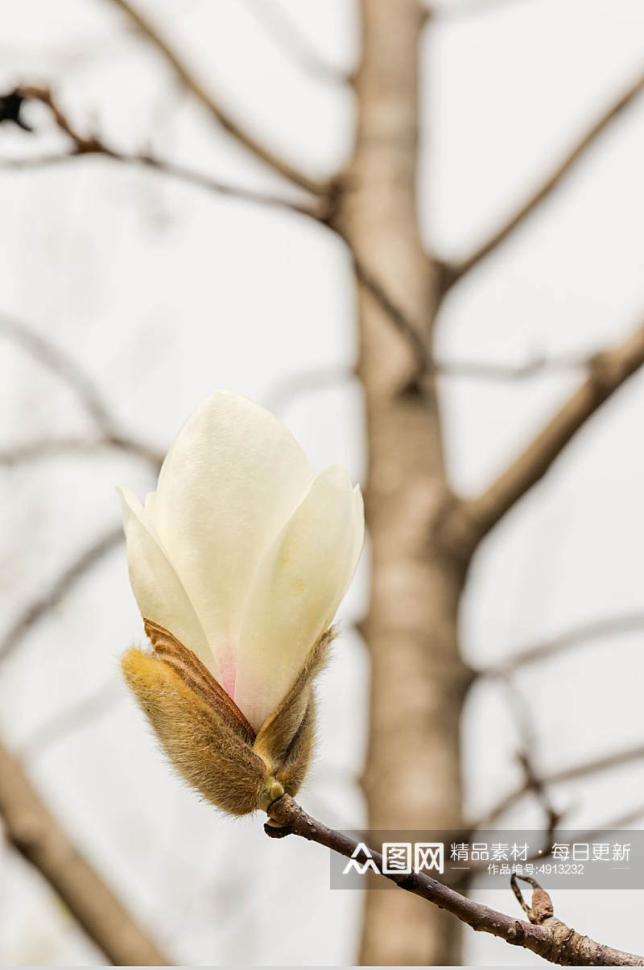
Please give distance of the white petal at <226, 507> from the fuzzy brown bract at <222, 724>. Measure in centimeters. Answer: They're about 3.8 cm apart.
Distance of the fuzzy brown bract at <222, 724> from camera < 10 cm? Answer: No.
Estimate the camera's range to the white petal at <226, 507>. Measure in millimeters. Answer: It's roughly 267 mm from the lens.
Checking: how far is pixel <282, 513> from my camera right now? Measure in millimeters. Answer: The camera is 269 mm from pixel <282, 513>.
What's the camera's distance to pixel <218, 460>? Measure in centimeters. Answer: It's 26.7 cm away.
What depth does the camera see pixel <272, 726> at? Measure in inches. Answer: It's roughly 10.8 in from the lens.
